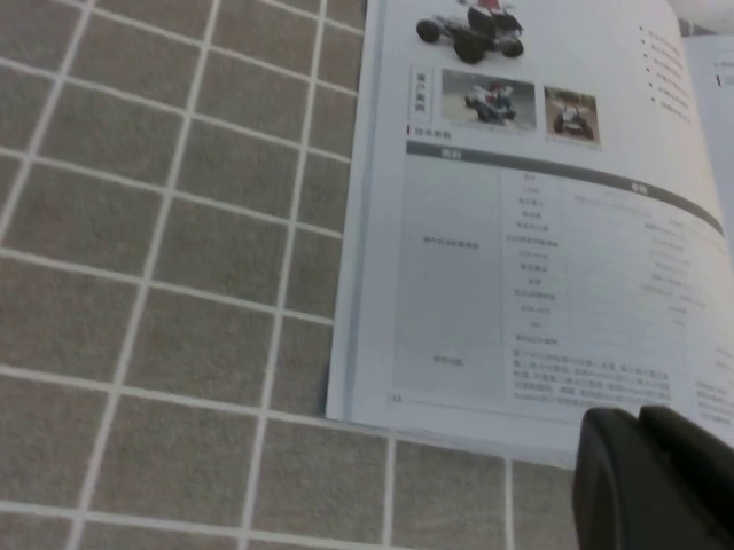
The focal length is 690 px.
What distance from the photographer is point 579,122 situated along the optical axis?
329 mm

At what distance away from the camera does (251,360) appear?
9.51 inches

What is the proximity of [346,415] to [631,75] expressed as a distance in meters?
0.241

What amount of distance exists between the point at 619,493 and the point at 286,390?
16.7cm

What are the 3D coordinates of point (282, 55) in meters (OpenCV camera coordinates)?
(-0.035, -0.101, 0.306)

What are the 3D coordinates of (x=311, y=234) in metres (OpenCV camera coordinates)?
(-0.020, -0.020, 0.272)

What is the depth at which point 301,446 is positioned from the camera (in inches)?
9.24

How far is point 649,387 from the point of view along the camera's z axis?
0.897ft

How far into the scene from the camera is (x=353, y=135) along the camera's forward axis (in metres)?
0.298

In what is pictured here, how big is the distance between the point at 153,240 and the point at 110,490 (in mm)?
87

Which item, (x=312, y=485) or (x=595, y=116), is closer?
(x=312, y=485)

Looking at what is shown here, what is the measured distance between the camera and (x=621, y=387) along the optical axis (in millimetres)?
270

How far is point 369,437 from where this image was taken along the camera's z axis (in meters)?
0.244

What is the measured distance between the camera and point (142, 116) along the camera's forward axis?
268 millimetres

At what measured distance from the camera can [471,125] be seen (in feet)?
1.018

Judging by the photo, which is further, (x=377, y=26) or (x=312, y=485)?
(x=377, y=26)

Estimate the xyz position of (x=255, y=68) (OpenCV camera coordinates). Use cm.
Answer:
(-4.6, -9.3, 29.8)

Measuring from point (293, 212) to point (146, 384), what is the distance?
0.290 feet

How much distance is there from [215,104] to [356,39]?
8.1cm

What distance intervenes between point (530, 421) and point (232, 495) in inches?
4.34

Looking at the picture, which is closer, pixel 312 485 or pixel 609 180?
pixel 312 485
